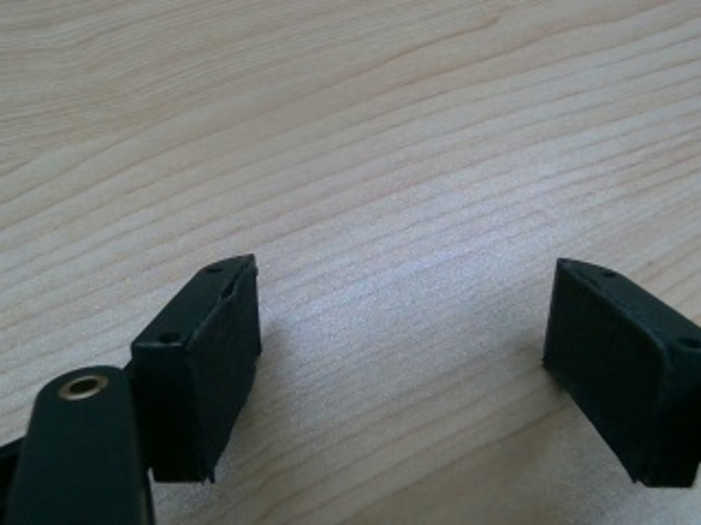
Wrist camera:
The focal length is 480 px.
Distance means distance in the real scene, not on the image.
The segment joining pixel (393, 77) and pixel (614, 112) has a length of 6.9 cm.
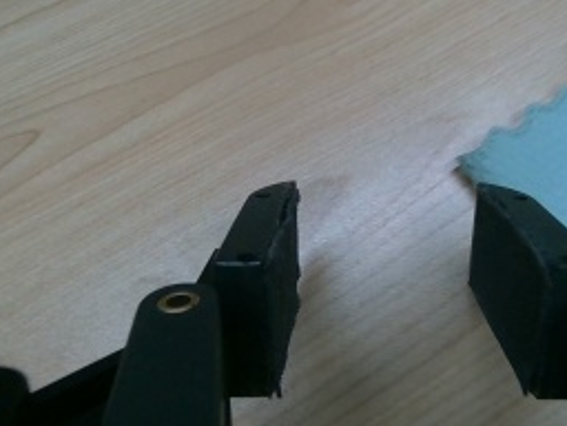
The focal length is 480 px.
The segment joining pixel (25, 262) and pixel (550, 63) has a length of 15.1 cm.
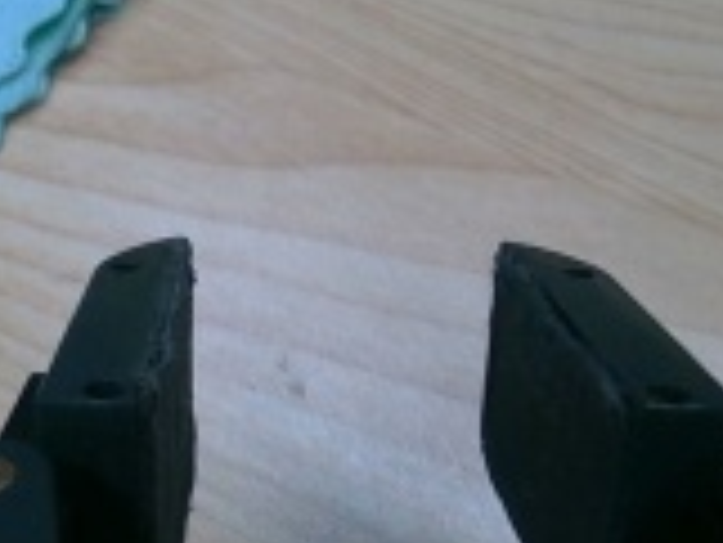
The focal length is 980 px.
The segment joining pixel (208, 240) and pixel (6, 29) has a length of 6.7 cm.
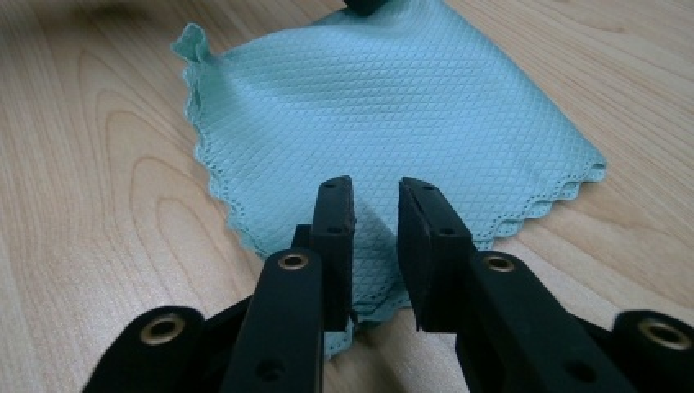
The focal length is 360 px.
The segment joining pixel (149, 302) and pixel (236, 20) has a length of 14.0 cm.
